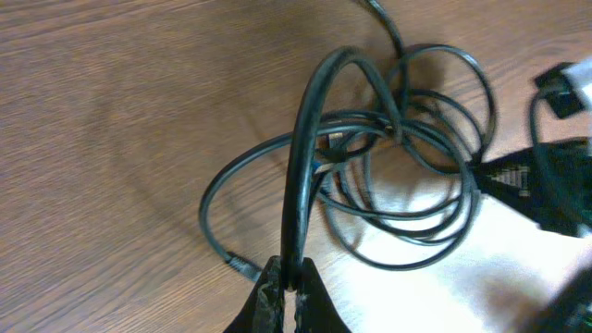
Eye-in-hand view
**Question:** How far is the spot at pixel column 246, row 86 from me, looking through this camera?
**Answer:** 231 mm.

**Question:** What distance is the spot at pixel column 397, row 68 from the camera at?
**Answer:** 283 mm.

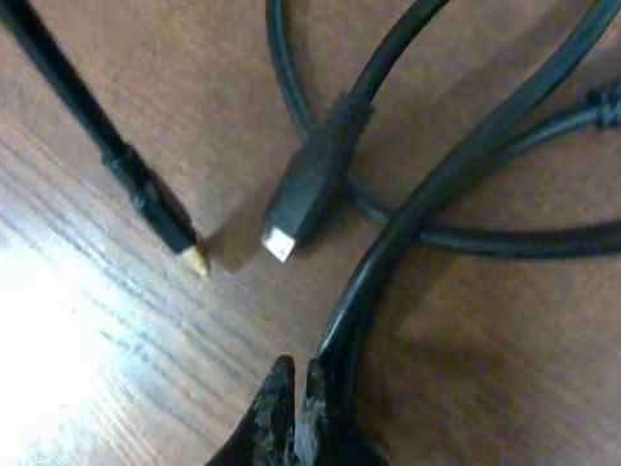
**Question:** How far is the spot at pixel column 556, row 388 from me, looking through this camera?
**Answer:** 94 mm.

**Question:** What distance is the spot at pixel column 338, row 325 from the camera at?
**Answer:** 103 mm.

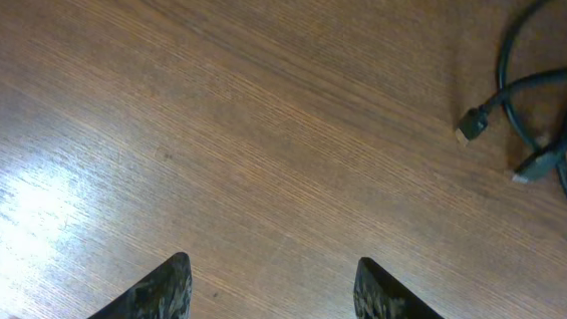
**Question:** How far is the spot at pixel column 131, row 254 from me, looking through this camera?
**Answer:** 279 mm.

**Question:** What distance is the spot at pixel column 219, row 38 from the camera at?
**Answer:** 247 mm.

